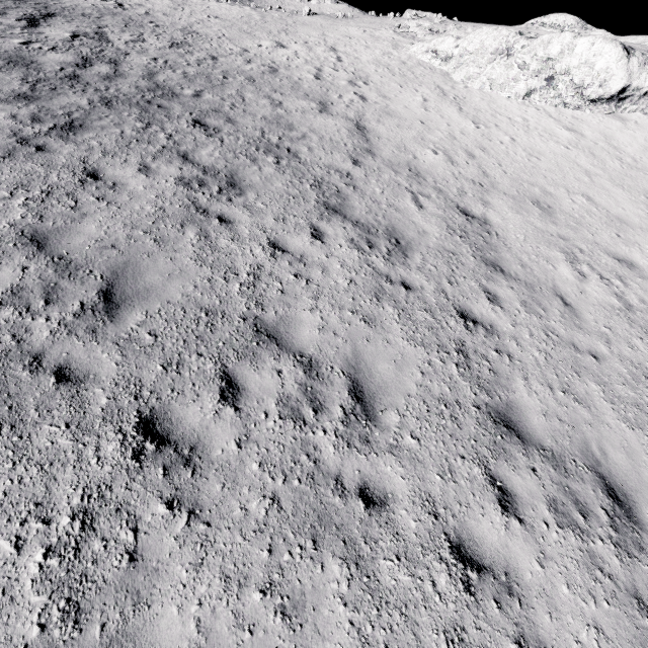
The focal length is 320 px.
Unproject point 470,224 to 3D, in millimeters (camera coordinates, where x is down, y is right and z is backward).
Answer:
(-2749, 4032, -8930)

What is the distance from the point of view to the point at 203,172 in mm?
7762

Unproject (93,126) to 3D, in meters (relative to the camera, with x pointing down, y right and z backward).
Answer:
(-4.87, -5.67, -7.98)

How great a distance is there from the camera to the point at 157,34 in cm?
1570

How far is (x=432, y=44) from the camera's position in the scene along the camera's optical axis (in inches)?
733

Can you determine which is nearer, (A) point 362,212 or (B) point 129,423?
(B) point 129,423

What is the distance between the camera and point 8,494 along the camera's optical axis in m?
3.24

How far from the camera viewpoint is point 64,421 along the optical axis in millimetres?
3752

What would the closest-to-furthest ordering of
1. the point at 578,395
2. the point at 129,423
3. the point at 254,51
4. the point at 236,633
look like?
the point at 236,633, the point at 129,423, the point at 578,395, the point at 254,51

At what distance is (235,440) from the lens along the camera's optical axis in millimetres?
4129

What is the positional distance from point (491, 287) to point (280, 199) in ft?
17.4

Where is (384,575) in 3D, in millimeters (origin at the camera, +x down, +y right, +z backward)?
(2832, 678, -3646)

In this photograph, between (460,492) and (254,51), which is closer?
(460,492)

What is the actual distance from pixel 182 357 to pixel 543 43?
795 inches

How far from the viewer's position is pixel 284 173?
862cm

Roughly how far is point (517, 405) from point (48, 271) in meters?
7.87

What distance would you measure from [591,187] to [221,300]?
1326 cm

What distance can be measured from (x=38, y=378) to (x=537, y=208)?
12.6m

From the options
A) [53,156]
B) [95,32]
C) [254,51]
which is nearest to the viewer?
[53,156]

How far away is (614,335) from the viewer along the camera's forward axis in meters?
7.18

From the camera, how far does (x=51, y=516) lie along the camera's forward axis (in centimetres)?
322

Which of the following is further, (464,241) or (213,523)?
(464,241)

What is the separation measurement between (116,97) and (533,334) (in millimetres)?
12629
